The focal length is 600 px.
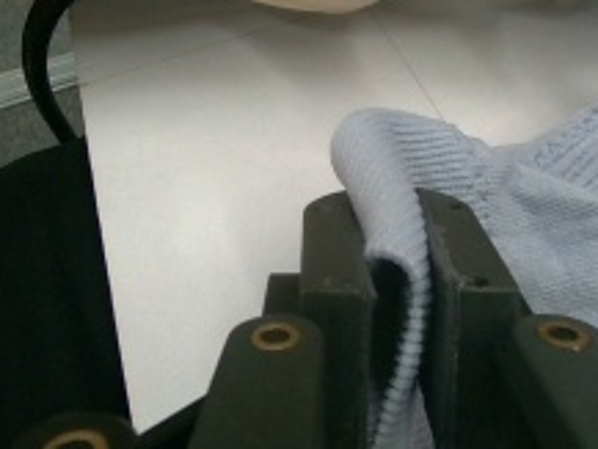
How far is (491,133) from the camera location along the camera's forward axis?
0.180 m

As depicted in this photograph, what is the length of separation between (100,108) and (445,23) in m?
0.124

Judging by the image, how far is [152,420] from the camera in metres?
0.146

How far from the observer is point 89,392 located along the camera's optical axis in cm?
21.5

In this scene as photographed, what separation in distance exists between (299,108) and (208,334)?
8.0cm

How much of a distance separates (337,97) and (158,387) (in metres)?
0.105

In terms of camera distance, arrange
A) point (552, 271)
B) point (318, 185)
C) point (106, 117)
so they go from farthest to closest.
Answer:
point (106, 117), point (318, 185), point (552, 271)

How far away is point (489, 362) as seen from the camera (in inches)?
2.98

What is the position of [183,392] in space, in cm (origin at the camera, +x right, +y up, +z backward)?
(-2.8, -4.1, -15.0)

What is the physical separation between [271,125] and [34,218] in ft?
0.423

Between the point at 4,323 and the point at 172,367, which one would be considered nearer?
the point at 172,367

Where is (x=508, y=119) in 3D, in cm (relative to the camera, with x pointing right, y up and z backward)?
(6.5, 3.3, -18.2)

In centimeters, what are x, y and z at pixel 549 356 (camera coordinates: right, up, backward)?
(2.7, -1.4, -6.4)

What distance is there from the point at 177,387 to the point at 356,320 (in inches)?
3.41

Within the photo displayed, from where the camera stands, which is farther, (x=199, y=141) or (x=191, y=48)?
(x=191, y=48)

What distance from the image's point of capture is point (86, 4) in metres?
0.239

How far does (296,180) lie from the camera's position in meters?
0.180

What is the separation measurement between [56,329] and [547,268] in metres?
0.176

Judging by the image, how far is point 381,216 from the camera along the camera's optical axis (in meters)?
0.094

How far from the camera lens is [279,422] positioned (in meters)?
0.058

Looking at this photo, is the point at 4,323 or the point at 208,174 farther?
the point at 4,323

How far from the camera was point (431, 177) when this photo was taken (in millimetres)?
125

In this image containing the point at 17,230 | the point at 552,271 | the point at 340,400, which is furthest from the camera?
the point at 17,230
